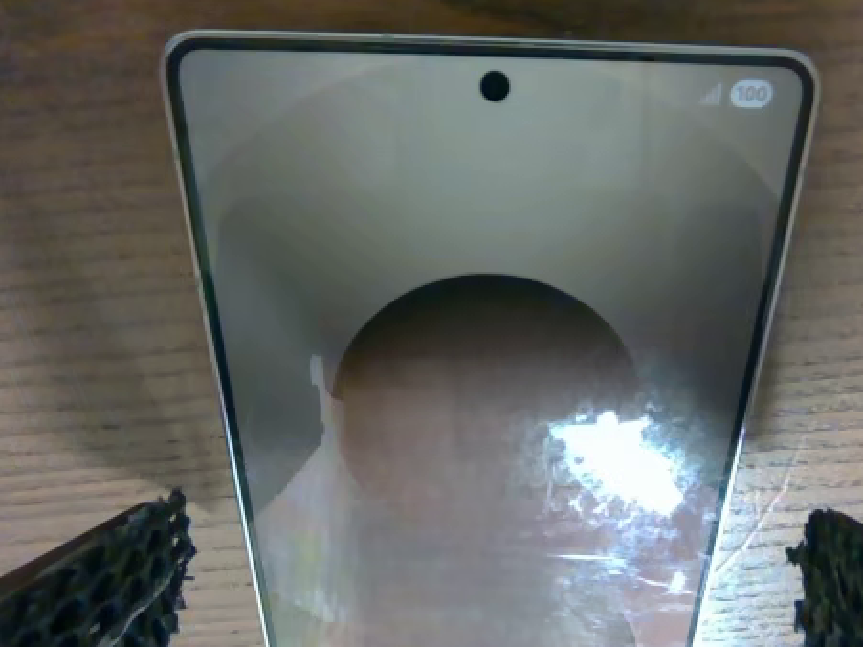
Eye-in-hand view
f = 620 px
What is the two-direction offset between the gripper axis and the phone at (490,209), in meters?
0.001 meters left, 0.048 meters up
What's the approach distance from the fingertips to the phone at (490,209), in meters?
0.015 meters
